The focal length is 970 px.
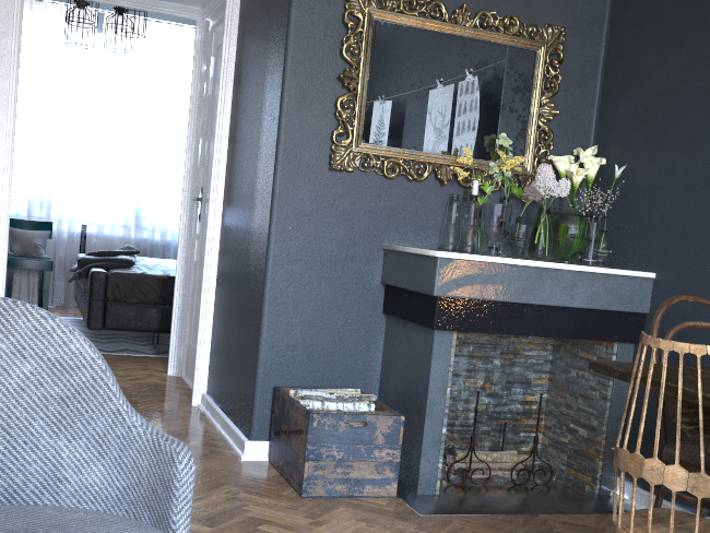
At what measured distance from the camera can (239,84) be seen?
4941mm

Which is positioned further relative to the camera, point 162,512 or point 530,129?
point 530,129

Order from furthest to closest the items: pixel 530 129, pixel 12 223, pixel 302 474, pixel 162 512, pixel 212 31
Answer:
1. pixel 12 223
2. pixel 212 31
3. pixel 530 129
4. pixel 302 474
5. pixel 162 512

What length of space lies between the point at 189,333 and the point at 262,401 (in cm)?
194

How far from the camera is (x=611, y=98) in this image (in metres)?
4.44

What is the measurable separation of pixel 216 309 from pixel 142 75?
197 inches

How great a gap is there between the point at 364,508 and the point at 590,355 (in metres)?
1.30

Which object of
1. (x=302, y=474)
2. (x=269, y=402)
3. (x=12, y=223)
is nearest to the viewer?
(x=302, y=474)

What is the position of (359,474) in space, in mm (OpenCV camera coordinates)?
(18, 794, 3657)

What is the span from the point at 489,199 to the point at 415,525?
164 cm

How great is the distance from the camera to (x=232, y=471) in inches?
153

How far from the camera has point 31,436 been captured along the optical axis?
6.39ft

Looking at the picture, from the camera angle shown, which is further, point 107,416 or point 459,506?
point 459,506

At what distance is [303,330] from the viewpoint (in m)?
4.17

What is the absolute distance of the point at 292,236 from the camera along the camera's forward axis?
162 inches

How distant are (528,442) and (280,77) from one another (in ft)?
6.59

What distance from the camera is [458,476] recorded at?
406cm

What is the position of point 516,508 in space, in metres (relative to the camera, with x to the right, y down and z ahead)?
(0.63, 0.94, 3.71)

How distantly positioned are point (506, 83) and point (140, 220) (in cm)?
580

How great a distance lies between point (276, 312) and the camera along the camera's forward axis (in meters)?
4.12

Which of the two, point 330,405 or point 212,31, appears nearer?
point 330,405

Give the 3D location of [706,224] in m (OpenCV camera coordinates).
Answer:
(1.36, -0.16, 3.71)

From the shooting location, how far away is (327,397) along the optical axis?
3906 mm
